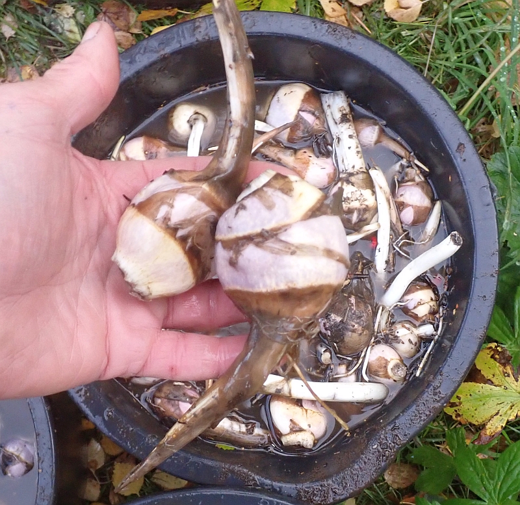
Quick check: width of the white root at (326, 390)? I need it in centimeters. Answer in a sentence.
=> A gripper closing on the white root at (326, 390) needs an opening of about 1.1 cm.
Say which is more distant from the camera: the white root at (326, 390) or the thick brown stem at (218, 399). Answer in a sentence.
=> In terms of distance to the camera, between the white root at (326, 390) and the thick brown stem at (218, 399) the larger belongs to the white root.
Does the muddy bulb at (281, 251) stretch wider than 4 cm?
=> Yes
